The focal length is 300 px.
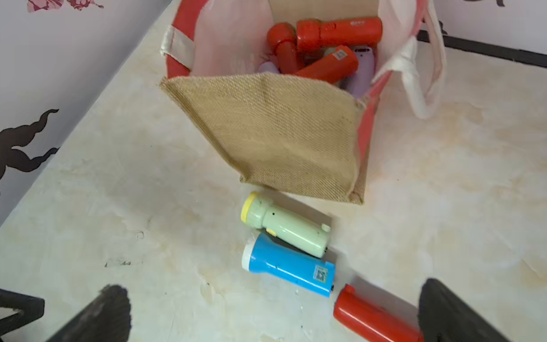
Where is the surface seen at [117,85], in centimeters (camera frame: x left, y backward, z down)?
(34.0, -63.2, -17.6)

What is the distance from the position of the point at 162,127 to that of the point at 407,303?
0.471m

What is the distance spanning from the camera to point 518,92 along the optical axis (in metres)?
0.417

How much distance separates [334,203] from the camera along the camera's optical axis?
1.427 feet

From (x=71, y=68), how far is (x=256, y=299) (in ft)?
1.936

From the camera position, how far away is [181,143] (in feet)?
1.766

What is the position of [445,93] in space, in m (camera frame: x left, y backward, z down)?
(-0.262, -0.444, -0.112)

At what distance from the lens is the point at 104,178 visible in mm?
556

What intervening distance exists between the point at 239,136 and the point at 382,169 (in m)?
0.221

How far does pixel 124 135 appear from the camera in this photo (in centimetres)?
57.9

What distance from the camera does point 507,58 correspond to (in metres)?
0.441

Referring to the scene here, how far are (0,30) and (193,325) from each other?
1.876 feet

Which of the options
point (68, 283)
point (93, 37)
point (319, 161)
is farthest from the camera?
point (93, 37)

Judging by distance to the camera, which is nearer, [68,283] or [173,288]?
[173,288]

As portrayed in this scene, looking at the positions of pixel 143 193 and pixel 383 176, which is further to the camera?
pixel 143 193

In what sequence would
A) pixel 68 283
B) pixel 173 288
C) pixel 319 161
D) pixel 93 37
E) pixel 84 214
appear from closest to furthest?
pixel 319 161 < pixel 173 288 < pixel 68 283 < pixel 84 214 < pixel 93 37

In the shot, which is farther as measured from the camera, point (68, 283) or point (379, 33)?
point (68, 283)

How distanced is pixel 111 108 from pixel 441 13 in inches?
25.56

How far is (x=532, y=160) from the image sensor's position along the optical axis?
1.271 ft

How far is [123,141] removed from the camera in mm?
575

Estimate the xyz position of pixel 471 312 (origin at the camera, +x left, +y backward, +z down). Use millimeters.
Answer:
(-52, -83, 34)

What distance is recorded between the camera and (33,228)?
22.00 inches

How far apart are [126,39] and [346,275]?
68.7cm
